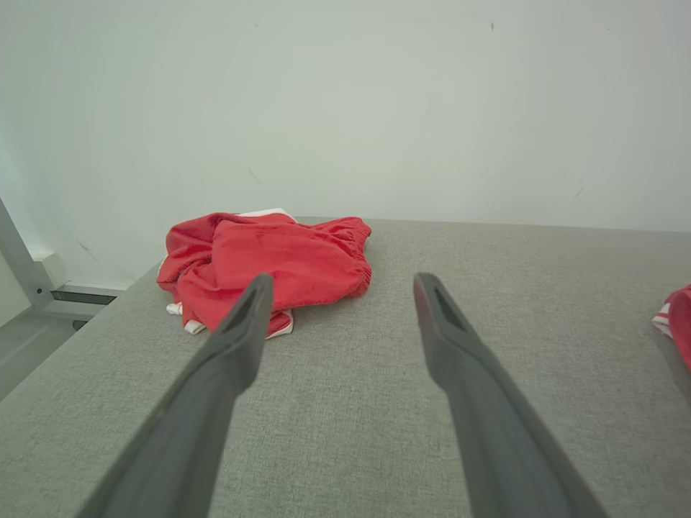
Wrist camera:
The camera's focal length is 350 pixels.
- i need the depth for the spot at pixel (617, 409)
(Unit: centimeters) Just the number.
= 21.4
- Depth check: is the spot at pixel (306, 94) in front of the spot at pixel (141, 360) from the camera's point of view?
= no
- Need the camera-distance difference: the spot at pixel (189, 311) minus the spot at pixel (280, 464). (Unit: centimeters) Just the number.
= 8.4
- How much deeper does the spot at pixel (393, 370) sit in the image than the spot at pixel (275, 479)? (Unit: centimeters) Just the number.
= 5.8
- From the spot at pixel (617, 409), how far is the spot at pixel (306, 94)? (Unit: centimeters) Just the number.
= 58.4
